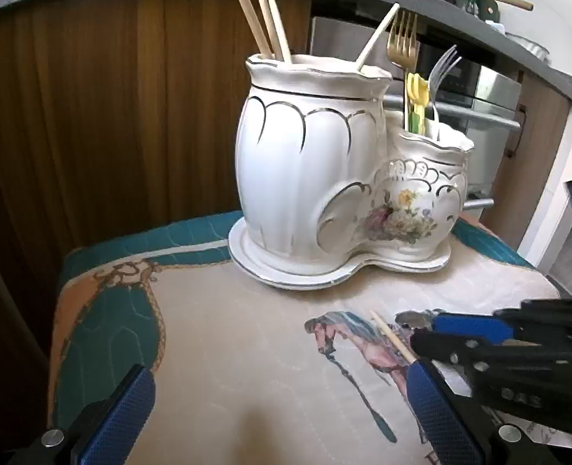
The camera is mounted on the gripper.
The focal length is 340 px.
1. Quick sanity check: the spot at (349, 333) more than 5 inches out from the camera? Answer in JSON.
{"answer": true}
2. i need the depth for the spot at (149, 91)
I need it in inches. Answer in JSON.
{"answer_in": 13.7}
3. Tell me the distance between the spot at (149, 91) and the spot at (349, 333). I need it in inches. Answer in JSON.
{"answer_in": 13.3}
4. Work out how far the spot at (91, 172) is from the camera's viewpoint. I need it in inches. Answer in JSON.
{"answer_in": 14.3}
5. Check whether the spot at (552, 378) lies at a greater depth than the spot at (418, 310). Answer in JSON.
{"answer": false}
